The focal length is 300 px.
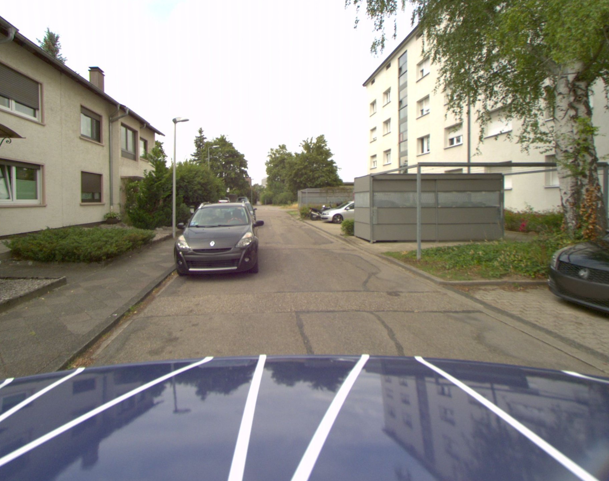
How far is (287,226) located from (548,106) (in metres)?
13.4

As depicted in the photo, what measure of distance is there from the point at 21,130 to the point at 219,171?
35487 mm

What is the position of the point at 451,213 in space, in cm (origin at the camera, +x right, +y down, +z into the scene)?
(473, -94, 1072)

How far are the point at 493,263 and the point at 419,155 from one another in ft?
60.9

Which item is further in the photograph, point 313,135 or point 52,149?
point 313,135

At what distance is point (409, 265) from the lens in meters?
7.68

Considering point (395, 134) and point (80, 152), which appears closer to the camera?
point (80, 152)

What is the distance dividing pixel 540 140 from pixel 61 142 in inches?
568

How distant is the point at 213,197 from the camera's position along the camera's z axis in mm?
25286

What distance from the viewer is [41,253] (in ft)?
18.6

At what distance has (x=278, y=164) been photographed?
55917mm

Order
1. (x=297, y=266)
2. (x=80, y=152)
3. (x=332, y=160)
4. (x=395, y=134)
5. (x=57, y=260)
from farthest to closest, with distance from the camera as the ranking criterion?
(x=332, y=160) > (x=395, y=134) > (x=80, y=152) > (x=297, y=266) > (x=57, y=260)

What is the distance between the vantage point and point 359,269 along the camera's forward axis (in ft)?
25.3

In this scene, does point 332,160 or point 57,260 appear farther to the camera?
point 332,160

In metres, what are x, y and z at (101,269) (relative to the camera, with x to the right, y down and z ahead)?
(-4.31, 0.63, 6.00)

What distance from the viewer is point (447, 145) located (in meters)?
20.2

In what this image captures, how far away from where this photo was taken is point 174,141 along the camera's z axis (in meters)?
10.5

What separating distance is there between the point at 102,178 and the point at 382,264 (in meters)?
12.7

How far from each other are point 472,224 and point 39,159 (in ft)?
47.9

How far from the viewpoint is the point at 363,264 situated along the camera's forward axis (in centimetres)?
828

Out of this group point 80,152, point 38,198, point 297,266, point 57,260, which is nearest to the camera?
point 57,260

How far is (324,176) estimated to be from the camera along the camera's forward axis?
28892 mm

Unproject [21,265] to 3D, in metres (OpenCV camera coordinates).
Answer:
(-6.26, 0.57, 6.02)
